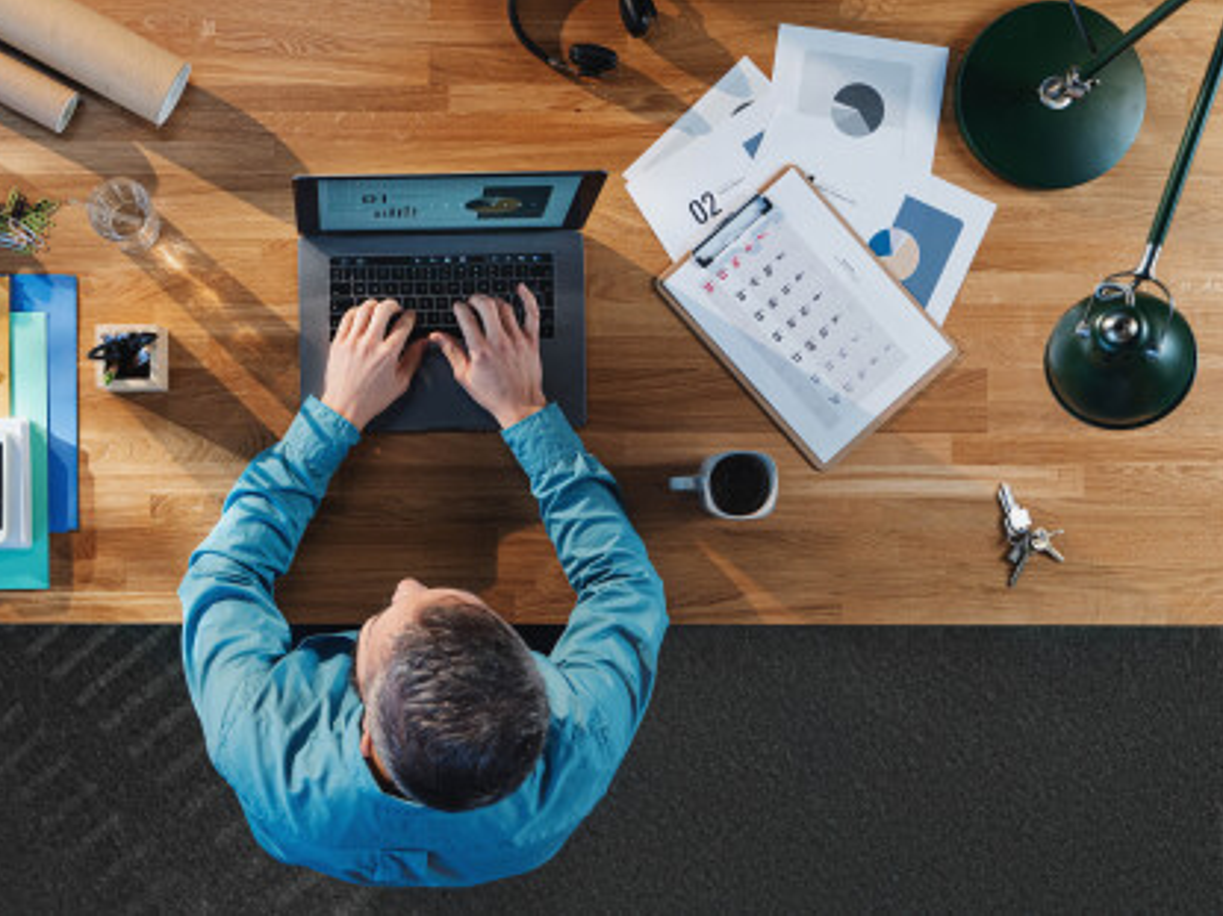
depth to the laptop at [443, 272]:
5 feet
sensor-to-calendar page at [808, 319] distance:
5 feet
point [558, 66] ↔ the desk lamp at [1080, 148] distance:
2 feet
